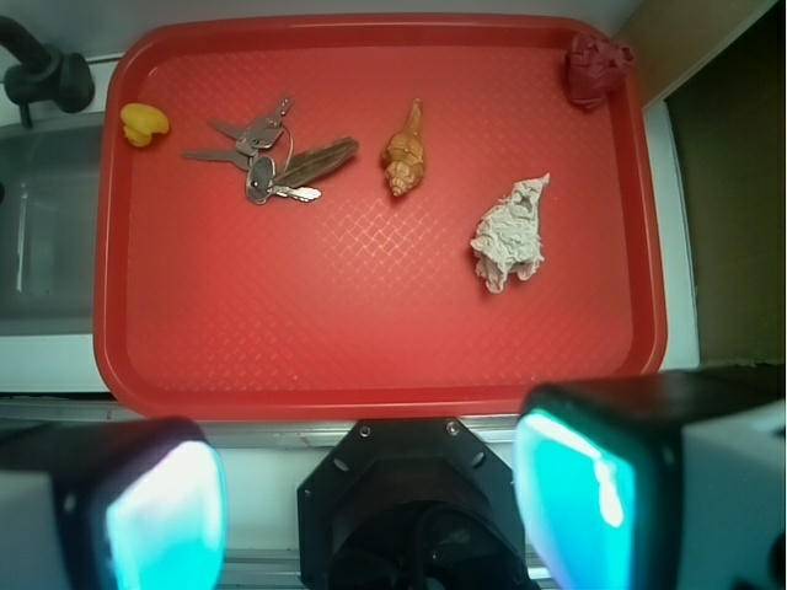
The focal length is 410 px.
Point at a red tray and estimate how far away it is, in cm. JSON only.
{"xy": [369, 357], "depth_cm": 29.1}
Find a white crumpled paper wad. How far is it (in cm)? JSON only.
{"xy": [510, 234], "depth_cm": 27.4}
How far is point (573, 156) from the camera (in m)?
0.309
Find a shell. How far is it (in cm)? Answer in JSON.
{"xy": [405, 150], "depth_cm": 27.6}
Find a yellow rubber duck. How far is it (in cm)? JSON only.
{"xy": [144, 123], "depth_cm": 28.3}
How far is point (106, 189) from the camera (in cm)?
28.2
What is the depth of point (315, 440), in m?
0.285
